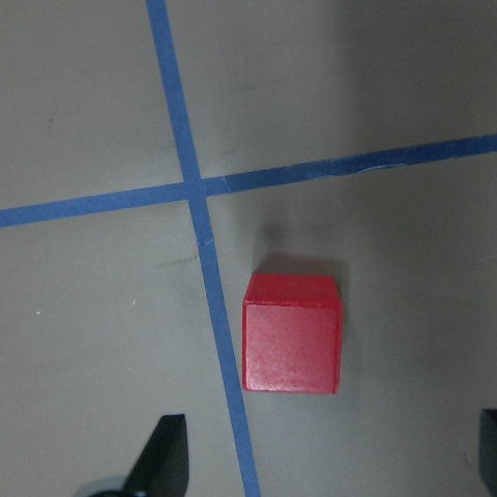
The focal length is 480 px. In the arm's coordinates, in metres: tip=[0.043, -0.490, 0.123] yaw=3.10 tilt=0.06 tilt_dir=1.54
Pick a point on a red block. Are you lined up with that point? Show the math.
Red block: at (293, 311)
Spot straight below the gripper: (318, 339)
Error right in the image ≈ -0.013 m
Error up in the image ≈ 0.013 m
Image right, in the arm's axes = (cos(yaw), sin(yaw)) = (cos(3.10), sin(3.10)) = (-0.999, 0.042)
Image up, in the arm's axes = (-sin(yaw), cos(yaw)) = (-0.042, -0.999)
Move = error right × image right + error up × image up = -0.013 × (-0.999, 0.042) + 0.013 × (-0.042, -0.999) = (0.012, -0.014) m
Target = tip + move = (0.043, -0.490) + (0.012, -0.014) = (0.055, -0.504) m
Length of the move = √(0.012² + (-0.014)²) = 0.018 m
Lined up (within 0.02 m)? 0.018 < 0.02, so yes
